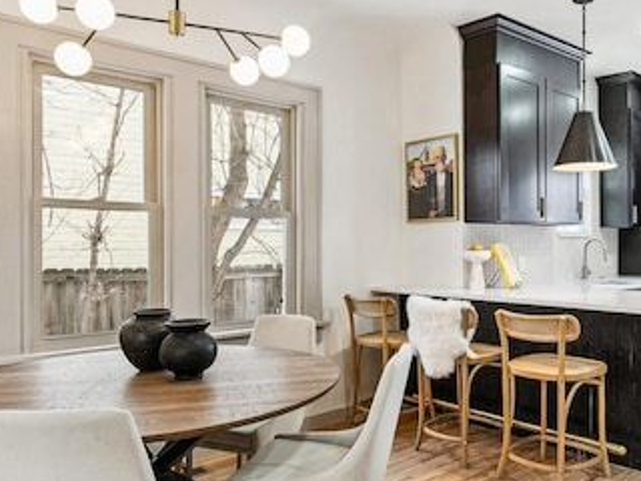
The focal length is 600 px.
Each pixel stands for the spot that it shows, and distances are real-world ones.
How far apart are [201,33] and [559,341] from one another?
8.85ft

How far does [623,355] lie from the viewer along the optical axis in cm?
309

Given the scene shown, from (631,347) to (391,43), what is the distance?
2836mm

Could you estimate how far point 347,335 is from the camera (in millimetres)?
4366

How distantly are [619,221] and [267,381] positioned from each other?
440 cm

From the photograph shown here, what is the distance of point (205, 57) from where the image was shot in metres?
3.76

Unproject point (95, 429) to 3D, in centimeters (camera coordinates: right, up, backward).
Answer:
(-50, -44, -148)

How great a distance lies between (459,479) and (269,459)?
4.55 ft

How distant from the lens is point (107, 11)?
2.26 m

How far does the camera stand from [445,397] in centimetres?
415

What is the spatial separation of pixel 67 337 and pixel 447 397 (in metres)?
2.40

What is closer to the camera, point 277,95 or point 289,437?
point 289,437

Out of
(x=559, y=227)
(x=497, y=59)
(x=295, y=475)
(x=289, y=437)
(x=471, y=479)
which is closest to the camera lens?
(x=295, y=475)

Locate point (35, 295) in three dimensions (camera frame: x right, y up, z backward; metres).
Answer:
(-1.39, -0.28, -3.27)

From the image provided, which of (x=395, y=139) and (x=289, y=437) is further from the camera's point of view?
(x=395, y=139)

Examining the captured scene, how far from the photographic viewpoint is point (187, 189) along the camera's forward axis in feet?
12.1

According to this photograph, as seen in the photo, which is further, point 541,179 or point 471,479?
point 541,179

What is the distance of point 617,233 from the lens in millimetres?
5660

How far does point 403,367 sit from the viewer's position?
1.97 metres

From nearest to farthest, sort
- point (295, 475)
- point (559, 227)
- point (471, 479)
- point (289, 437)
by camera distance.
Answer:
1. point (295, 475)
2. point (289, 437)
3. point (471, 479)
4. point (559, 227)

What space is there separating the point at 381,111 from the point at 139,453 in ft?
11.4

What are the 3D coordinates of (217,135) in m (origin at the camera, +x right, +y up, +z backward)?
(-0.62, 0.66, -3.93)

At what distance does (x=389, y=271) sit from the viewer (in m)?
4.57
